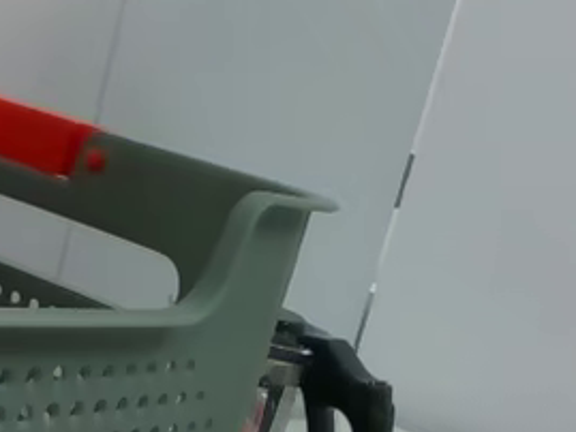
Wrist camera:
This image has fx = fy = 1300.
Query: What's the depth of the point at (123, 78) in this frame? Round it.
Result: 71cm, roughly.
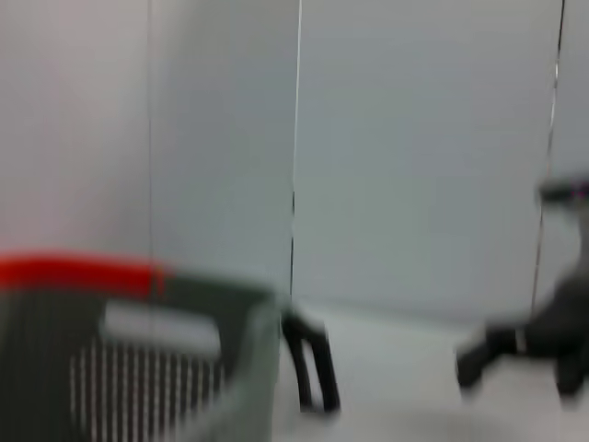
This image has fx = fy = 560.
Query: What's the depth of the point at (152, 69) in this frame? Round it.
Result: 59cm, roughly.
